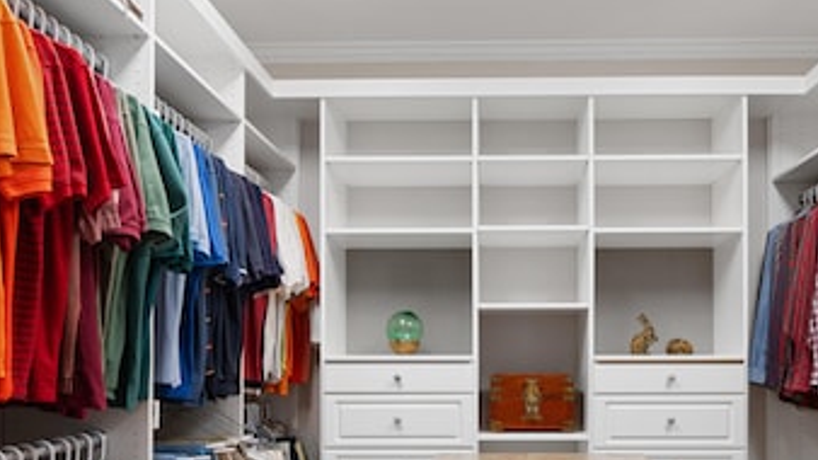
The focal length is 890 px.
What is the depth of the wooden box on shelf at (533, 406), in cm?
363.5
